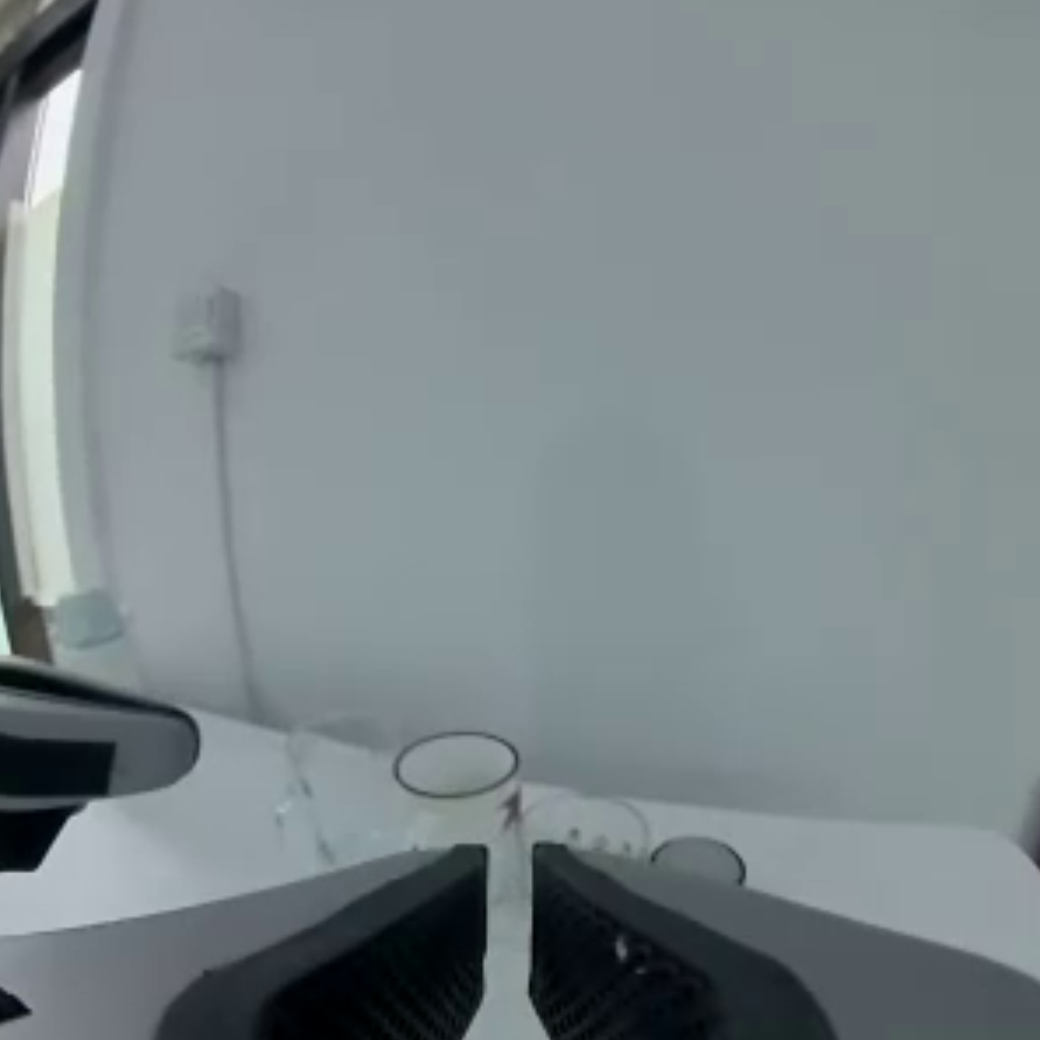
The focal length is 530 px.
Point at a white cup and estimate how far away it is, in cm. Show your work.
Location: (453, 768)
Edge pixels: (414, 823), (519, 816)
Apparent span = √((519 − 414)² + (823 − 816)²) = 105 px
True span ≈ 6.2 cm
Depth = focal length × true span ÷ apparent span = 530 × 6.2 ÷ 105 = 31.3 cm
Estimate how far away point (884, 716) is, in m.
0.476
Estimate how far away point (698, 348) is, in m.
0.461
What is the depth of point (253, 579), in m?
0.670
